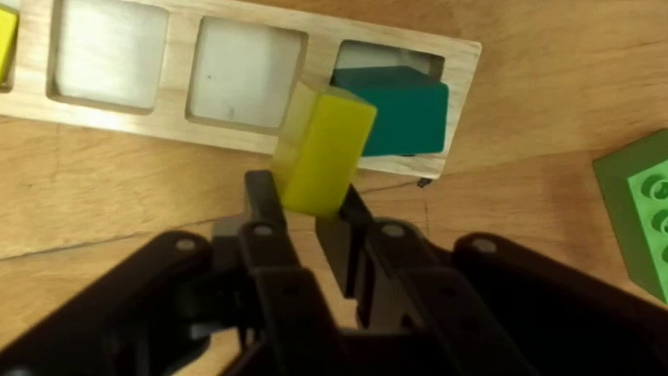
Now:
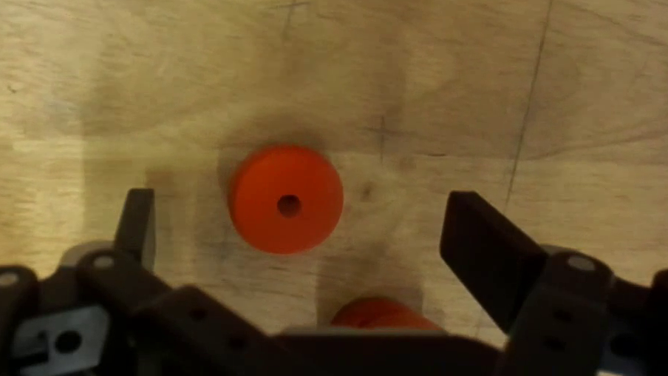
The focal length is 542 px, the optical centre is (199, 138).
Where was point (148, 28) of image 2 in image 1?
hidden
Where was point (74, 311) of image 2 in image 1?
on the gripper
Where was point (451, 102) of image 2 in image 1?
hidden
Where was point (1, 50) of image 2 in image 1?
hidden
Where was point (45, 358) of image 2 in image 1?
on the gripper
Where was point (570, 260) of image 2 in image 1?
on the gripper
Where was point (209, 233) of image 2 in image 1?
out of view
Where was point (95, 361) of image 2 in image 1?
on the gripper
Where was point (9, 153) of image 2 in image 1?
out of view
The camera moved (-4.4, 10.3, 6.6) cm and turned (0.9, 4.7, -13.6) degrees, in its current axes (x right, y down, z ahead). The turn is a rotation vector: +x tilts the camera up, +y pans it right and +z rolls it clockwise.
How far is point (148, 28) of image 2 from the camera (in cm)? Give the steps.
Same point in image 1: hidden, so can't triangulate
Depth ≈ 16.4 cm
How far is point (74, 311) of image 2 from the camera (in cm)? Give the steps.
Same point in image 1: it moves with the camera, so can't triangulate
Depth ≈ 11.0 cm
